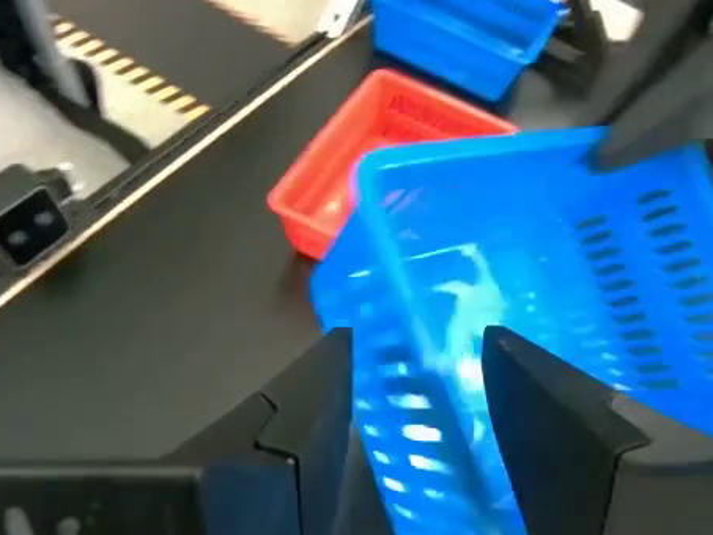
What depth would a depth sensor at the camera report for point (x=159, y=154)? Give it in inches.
about 15.2 inches
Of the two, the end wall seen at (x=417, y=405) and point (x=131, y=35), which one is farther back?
point (x=131, y=35)
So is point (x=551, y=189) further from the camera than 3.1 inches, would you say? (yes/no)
yes
